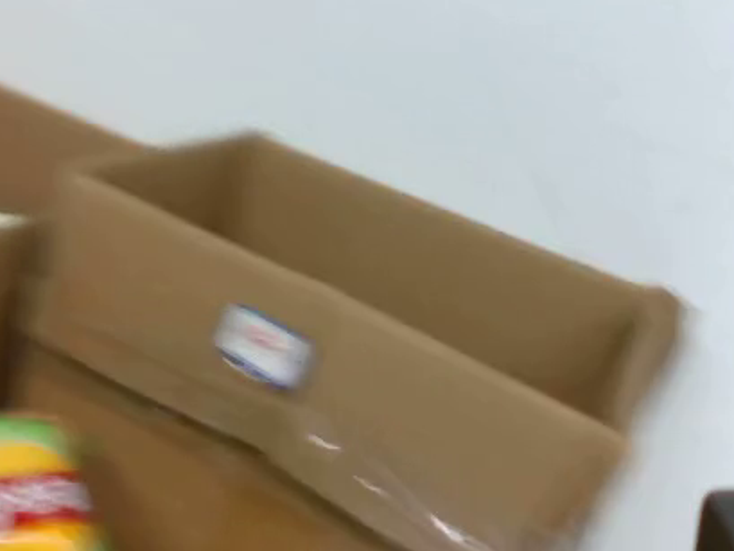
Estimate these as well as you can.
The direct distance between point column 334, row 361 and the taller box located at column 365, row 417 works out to 2.5 cm.
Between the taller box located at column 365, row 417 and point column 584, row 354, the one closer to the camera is the taller box located at column 365, row 417.
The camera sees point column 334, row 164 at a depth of 62.7 cm.
